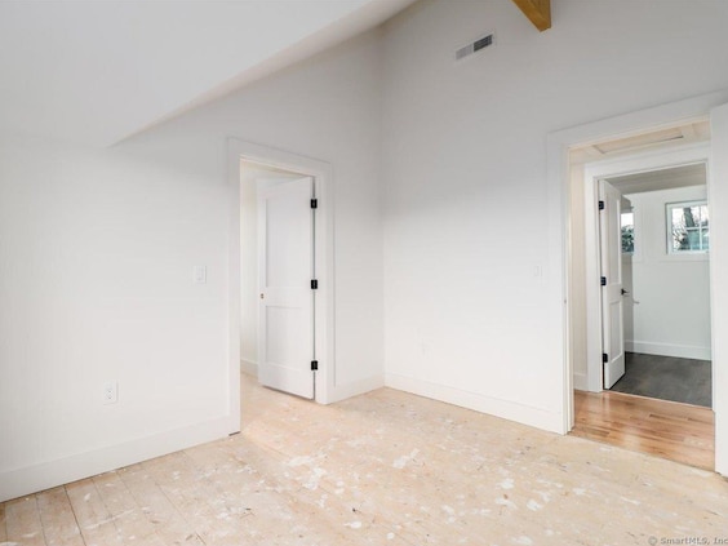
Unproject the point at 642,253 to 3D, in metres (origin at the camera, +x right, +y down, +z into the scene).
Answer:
(3.99, -0.28, 5.97)

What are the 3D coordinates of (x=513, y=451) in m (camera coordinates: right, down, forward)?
(0.95, 1.13, 2.62)

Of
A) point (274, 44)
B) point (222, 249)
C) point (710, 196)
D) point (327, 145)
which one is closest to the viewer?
point (274, 44)

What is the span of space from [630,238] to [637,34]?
4.27 meters

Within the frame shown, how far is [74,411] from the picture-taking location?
2.23m

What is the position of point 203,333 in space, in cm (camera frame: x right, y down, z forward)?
(-110, 42, 275)

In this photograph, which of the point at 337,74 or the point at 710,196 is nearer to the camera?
the point at 710,196

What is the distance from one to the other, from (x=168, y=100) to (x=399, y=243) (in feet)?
8.54

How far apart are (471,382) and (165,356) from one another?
2.37 meters

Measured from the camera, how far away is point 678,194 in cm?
571

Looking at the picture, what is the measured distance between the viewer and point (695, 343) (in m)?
5.47

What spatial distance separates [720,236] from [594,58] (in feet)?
4.64

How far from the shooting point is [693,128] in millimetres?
3073

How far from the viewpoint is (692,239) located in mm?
5605

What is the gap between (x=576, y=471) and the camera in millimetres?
2355

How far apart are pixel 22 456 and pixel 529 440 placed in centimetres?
300

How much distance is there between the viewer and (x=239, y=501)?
6.63ft

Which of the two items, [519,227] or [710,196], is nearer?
[710,196]

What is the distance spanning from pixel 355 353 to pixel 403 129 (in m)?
2.20

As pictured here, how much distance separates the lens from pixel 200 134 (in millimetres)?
2734

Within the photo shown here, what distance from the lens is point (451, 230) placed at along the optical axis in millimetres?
3574

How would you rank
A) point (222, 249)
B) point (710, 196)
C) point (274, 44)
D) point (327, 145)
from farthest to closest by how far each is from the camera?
point (327, 145)
point (222, 249)
point (710, 196)
point (274, 44)

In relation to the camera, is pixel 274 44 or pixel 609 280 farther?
pixel 609 280
